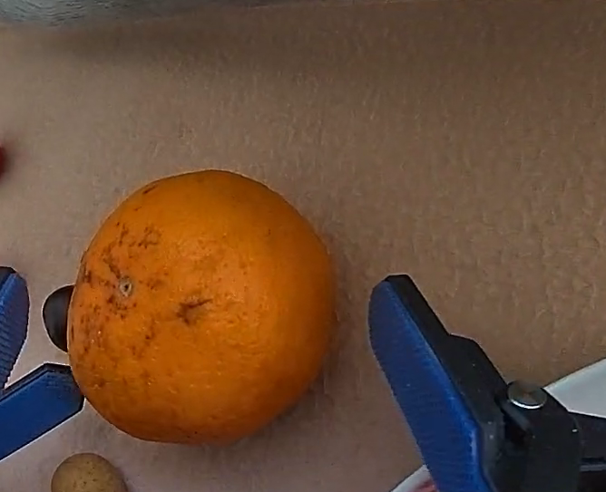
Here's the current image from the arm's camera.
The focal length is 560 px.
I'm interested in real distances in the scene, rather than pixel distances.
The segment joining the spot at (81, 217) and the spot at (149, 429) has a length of 11 cm.
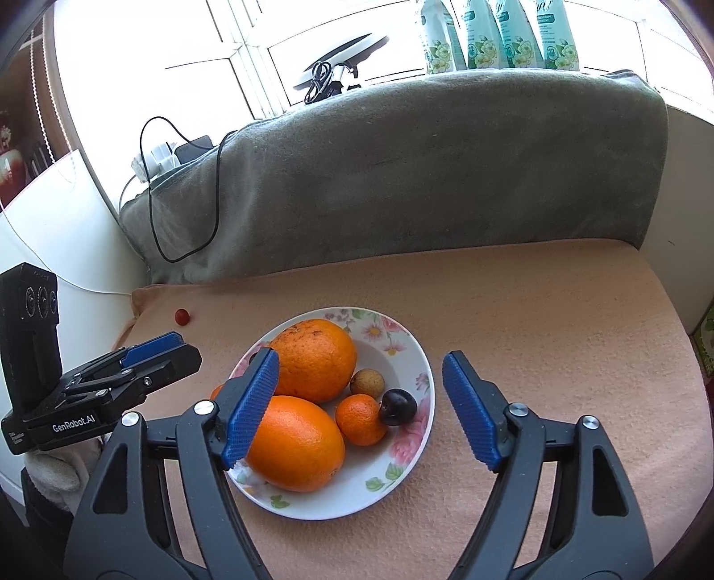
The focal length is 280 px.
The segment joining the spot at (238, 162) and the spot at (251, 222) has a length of 7 cm.
